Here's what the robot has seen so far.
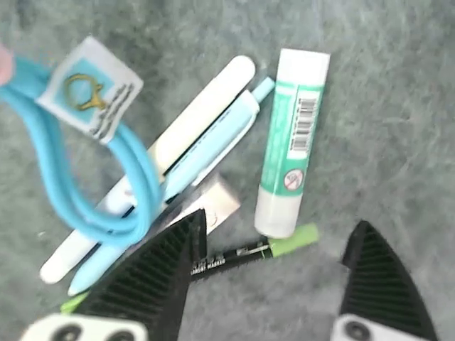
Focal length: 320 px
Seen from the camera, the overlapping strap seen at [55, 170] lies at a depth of 128 mm.
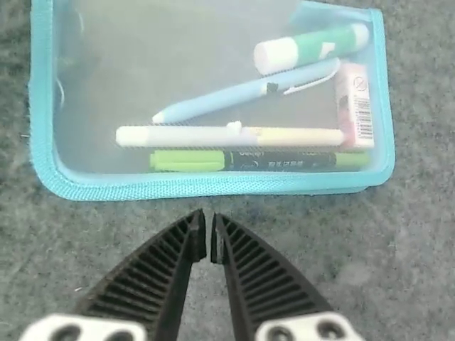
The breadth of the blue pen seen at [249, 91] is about 13 mm.
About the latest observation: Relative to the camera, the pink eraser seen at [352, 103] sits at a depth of 223 mm.
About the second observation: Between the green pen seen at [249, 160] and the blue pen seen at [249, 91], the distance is 48 mm.
